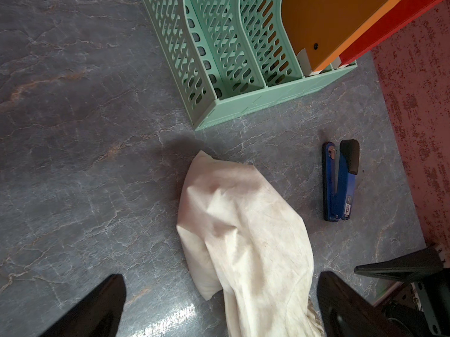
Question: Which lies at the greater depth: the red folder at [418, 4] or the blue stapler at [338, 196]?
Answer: blue stapler

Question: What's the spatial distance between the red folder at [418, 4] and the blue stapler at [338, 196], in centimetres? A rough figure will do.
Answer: 28

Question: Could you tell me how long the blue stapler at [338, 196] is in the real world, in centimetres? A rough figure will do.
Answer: 14

